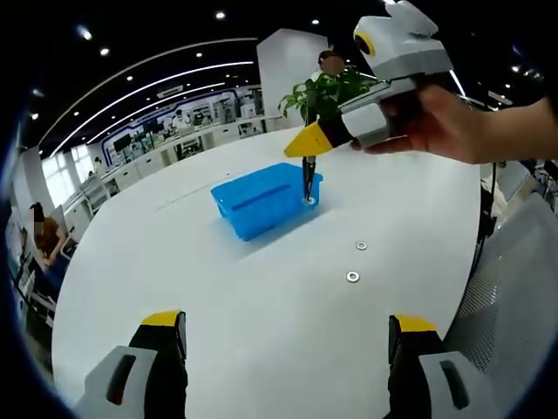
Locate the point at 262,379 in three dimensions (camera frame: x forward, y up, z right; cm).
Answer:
(12.1, -13.8, -2.4)

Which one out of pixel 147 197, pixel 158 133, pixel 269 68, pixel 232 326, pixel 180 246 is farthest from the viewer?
pixel 158 133

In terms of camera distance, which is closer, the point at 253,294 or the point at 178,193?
the point at 253,294

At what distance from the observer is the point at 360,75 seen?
1.597 ft

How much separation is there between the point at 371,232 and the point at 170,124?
204.86 inches

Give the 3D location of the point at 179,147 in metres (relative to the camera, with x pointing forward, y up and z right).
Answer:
(3.656, 1.896, -2.713)

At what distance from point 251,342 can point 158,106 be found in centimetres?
535.5

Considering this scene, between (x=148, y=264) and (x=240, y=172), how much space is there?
357 millimetres

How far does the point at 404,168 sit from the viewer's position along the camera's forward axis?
44.9 cm

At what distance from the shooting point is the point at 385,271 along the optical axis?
0.201 metres

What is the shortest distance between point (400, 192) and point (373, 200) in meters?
0.084

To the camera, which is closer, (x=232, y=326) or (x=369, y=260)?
(x=232, y=326)

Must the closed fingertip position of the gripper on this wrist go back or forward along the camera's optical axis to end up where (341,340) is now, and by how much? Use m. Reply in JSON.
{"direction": "forward", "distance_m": 0.030}

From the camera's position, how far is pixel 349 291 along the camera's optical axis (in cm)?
18.8

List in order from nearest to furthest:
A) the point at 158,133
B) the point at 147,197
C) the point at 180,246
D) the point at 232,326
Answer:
1. the point at 232,326
2. the point at 180,246
3. the point at 147,197
4. the point at 158,133

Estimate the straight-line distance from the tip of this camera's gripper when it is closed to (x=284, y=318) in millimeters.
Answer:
68

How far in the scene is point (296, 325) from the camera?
6.48 inches

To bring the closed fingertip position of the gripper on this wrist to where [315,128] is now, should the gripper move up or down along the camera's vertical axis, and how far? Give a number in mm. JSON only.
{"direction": "up", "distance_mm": 136}

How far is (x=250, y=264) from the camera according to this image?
235 mm

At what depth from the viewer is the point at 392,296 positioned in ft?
0.564

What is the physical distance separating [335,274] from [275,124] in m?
3.206

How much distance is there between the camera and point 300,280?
20.8 cm

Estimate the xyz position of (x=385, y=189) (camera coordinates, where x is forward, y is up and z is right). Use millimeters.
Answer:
(355, 76, 209)

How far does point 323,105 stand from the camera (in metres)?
0.559

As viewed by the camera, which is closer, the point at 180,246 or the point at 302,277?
the point at 302,277

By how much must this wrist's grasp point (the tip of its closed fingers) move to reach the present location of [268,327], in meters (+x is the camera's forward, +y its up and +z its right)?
(0.049, -0.045, -0.025)

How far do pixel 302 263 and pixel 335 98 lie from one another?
53.4cm
